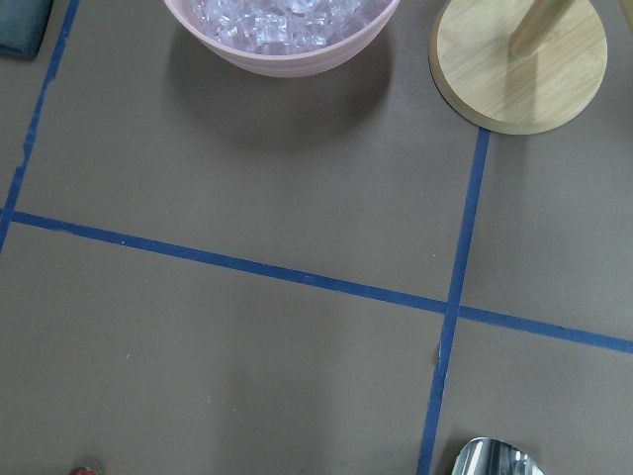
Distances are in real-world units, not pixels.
The spot at 71,86 and the spot at 494,152 are 387 mm apart.
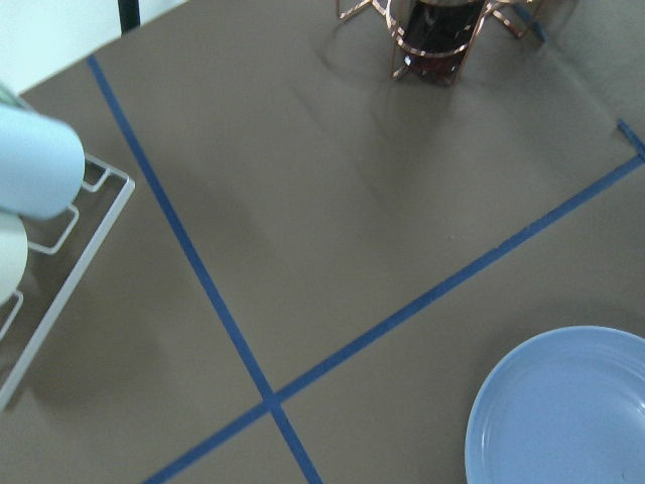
The spot at 547,358 and the spot at 604,347 are 44 mm apart.
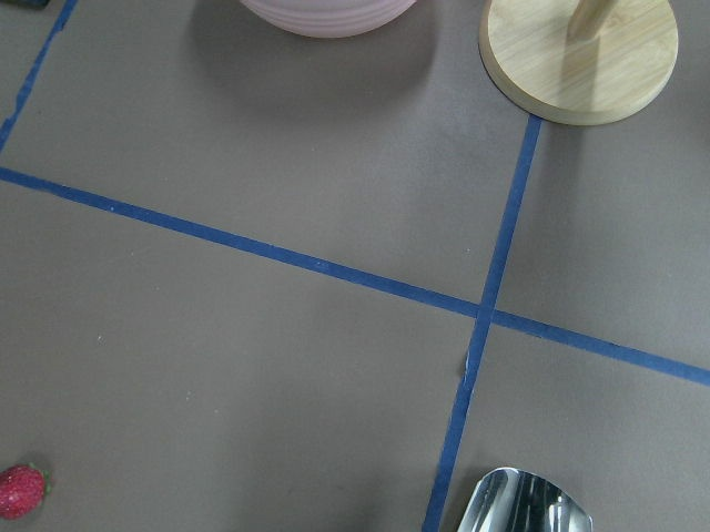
The spot at 687,38 and the spot at 298,162 are 321 mm apart.
